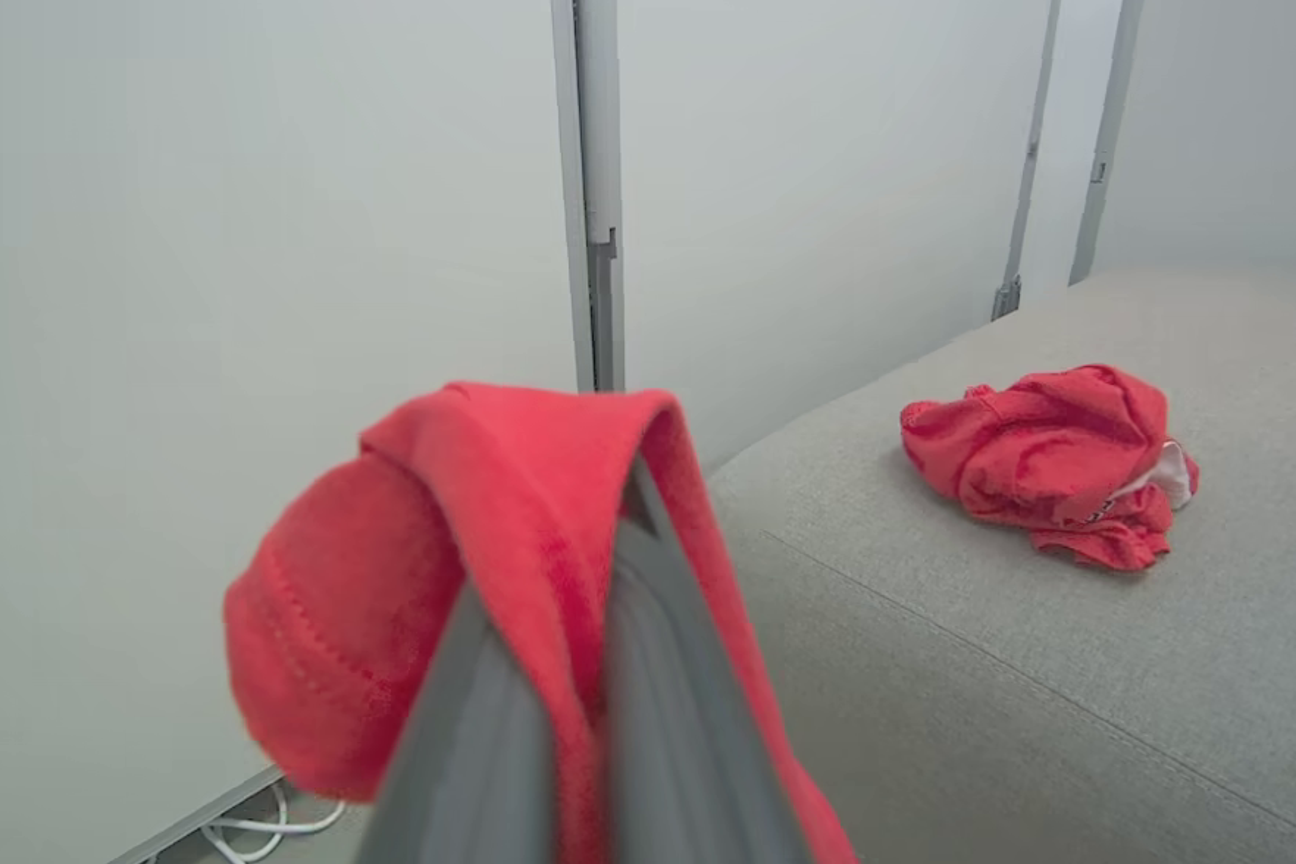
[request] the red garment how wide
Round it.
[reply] 6 inches wide.
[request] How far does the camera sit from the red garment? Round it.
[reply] It's 18 inches away.
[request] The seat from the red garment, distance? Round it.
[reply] It comes to 5 inches.
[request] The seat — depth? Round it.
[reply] It's roughly 15 inches from the lens.
